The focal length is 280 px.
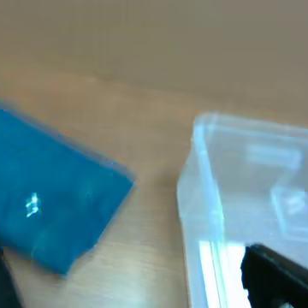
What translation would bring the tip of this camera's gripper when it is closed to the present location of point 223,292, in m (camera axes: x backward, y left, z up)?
(-0.158, -0.075, -0.087)

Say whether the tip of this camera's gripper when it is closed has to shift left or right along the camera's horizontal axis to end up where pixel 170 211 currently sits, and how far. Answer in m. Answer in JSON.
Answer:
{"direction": "right", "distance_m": 0.040}

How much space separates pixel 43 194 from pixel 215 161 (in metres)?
0.261

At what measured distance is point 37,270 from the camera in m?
0.335

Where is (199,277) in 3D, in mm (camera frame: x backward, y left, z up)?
(-383, -60, -166)

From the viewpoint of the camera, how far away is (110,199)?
393 mm

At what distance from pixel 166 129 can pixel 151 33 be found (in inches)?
7.50

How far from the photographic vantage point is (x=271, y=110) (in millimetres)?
699

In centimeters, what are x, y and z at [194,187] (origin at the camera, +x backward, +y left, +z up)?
(-39.3, -5.4, -4.6)

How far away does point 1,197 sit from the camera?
0.334m

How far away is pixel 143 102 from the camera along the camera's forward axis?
1.999 ft

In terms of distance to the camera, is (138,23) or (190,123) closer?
(138,23)

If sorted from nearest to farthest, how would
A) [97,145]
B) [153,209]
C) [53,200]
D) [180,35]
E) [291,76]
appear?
[53,200] < [153,209] < [97,145] < [180,35] < [291,76]

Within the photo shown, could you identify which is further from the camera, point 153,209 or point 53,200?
point 153,209

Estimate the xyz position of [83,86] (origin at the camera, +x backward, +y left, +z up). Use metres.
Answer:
(-0.593, 0.155, 0.147)

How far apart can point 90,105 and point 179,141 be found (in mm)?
195

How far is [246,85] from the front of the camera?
25.48 inches

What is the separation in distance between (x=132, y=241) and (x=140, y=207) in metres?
0.059

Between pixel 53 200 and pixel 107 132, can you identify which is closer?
pixel 53 200

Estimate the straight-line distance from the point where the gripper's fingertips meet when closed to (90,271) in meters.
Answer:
0.294

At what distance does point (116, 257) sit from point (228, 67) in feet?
1.473

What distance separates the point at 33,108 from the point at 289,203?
49.9 centimetres

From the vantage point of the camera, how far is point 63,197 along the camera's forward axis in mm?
358

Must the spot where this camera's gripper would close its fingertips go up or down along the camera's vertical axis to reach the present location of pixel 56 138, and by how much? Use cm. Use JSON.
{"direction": "up", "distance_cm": 5.9}

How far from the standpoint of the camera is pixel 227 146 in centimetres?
42.8

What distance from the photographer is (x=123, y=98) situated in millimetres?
600

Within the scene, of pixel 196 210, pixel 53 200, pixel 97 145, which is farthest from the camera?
pixel 97 145
